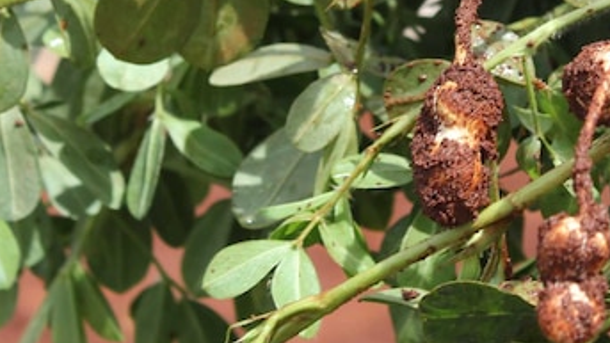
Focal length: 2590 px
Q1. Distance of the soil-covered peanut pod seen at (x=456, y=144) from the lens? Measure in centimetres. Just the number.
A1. 48.0

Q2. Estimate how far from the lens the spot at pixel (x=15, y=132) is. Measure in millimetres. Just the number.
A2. 638

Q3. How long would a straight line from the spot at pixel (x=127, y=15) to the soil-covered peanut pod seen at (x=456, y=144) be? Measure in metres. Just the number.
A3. 0.112

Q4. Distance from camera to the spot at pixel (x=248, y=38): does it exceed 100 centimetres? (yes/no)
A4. no

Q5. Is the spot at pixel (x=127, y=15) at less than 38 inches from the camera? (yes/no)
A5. yes

